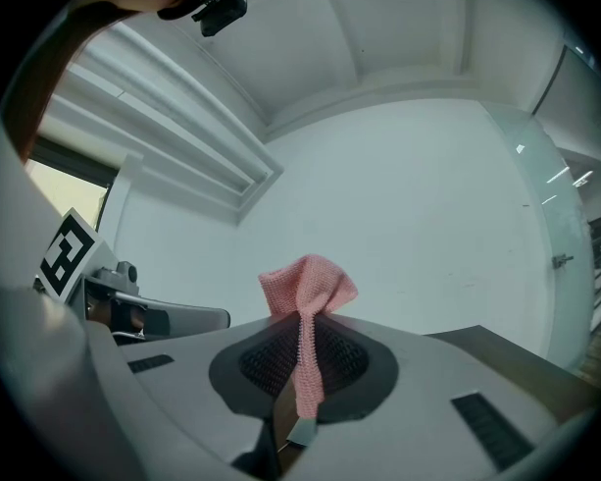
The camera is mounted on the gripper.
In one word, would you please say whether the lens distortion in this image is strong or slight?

Strong

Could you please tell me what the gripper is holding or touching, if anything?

A pink cloth

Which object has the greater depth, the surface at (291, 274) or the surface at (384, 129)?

the surface at (384, 129)

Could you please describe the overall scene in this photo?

This is a wide, fisheye view of an indoor room with pale walls and a white ceiling, seen from a gripper in the foreground. A piece of pink fabric is at the gripper's dark fingertips, and a black-and-white square marker is on the left. There is a glass door or panel on the right and a window at the far left.

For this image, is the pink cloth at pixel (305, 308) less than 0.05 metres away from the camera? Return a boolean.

false

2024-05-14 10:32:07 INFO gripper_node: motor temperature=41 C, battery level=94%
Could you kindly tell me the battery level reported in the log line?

94%

